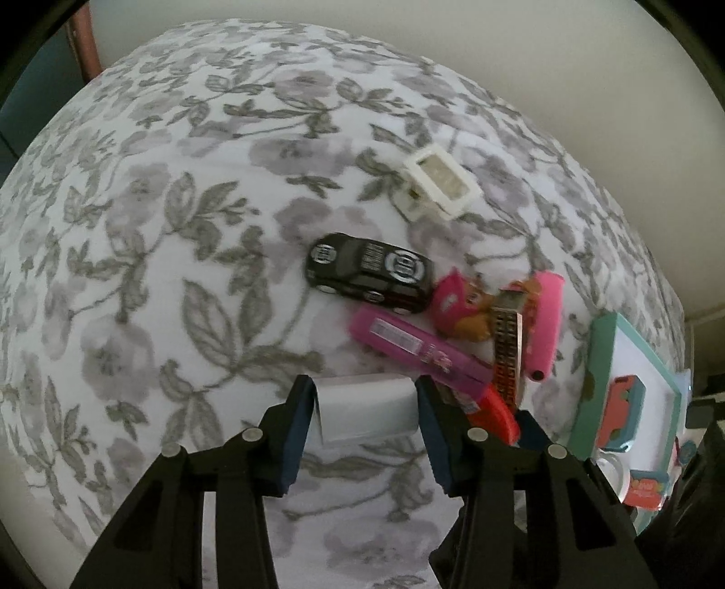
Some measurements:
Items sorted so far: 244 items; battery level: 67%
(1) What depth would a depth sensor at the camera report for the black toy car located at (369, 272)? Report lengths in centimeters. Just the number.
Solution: 13.8
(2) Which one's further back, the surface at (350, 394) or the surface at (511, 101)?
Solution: surface at (511, 101)
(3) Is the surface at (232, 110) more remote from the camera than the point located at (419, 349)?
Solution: Yes.
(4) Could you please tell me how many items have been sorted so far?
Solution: So far, 244 items have been sorted.
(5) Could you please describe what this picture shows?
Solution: A black gripper holds a small white object above a floral-patterned cloth, with a black toy car, a purple tube-shaped item and other small colourful things nearby.
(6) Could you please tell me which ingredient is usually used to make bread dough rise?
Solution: Yeast
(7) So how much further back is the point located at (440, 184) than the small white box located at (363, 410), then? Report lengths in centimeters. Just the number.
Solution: 6.2
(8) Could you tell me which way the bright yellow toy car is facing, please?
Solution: The toy car in view is actually black, not bright yellow.
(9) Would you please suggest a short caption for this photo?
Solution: Gripper sorting small items on floral fabric
